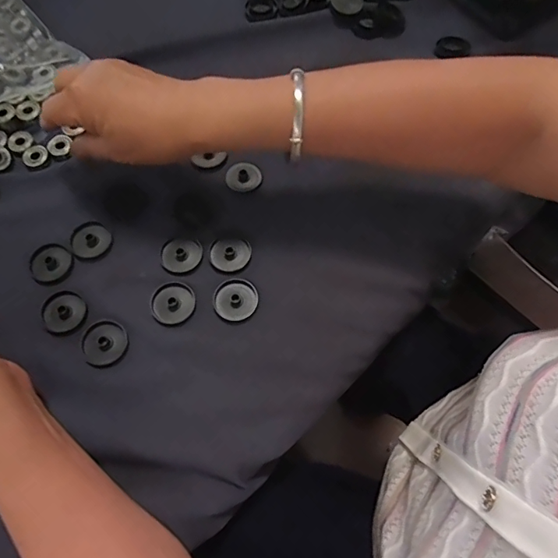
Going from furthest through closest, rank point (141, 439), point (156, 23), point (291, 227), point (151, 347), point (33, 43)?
1. point (156, 23)
2. point (33, 43)
3. point (291, 227)
4. point (151, 347)
5. point (141, 439)

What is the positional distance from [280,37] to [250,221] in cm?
21.0

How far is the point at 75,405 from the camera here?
31.8 centimetres

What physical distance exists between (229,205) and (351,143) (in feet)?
0.425

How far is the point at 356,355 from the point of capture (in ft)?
1.150

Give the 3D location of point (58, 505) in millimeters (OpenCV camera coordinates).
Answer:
(-123, 126, 258)

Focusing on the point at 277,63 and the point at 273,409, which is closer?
the point at 273,409

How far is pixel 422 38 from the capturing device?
0.458m

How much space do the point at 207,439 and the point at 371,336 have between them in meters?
0.142

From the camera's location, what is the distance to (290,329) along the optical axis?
0.353 meters

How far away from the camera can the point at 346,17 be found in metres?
0.465

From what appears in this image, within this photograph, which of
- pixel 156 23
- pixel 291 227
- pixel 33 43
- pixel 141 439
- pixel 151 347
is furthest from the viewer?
pixel 156 23

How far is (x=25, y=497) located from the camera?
25.5cm

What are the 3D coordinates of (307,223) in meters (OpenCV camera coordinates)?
(0.023, -0.045, 0.378)

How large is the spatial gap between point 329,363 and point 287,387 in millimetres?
37

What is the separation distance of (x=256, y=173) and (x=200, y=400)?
19.3 centimetres

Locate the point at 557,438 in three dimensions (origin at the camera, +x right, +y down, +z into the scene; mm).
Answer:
(125, 71, 208)

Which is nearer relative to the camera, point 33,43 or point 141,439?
point 141,439

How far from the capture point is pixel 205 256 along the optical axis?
0.370 metres

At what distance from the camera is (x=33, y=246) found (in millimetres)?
377

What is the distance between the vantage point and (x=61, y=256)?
37.3cm

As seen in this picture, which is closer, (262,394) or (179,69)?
(262,394)

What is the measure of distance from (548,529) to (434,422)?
18.8cm
